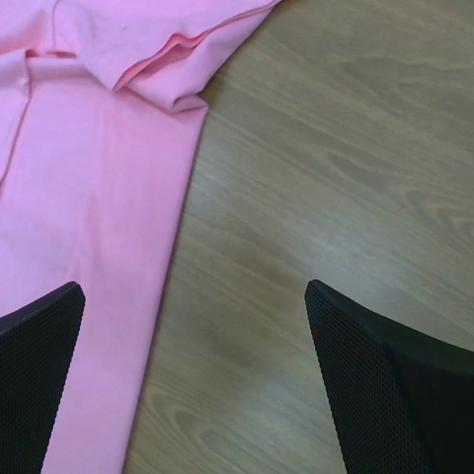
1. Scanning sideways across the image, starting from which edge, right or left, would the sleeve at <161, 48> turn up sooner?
Left
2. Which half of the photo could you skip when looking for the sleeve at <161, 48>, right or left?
Right
